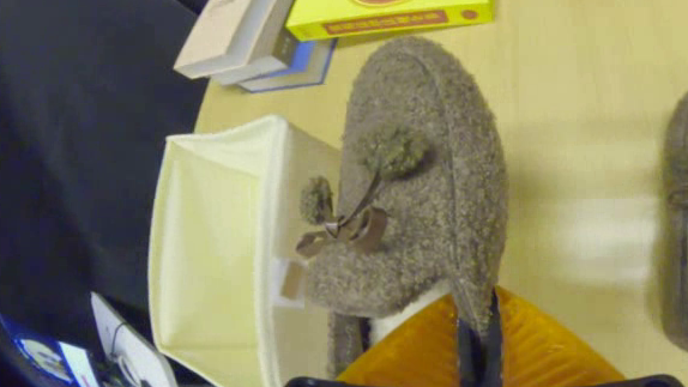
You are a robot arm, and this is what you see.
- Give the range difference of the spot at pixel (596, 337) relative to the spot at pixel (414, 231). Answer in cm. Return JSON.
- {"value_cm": 11.2}
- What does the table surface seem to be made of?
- Light-coloured wood
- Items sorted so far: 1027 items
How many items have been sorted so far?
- So far, 1027 items have been sorted.
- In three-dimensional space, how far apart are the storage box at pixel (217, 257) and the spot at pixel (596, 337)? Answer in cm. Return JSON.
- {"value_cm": 39.7}
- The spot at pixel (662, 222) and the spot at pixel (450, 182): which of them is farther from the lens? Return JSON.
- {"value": "spot at pixel (662, 222)"}
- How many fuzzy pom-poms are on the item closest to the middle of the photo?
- Two
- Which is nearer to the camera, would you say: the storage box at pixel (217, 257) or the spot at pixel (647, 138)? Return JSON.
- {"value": "spot at pixel (647, 138)"}
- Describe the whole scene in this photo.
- A gripper with orange fingers is holding a fuzzy brown slipper over a light wooden table. A cream-coloured open bin stands beside the slipper, with boxes or books and a yellow box near the top edge. Another brown item is partly visible at the right, and the area on the left is dark.
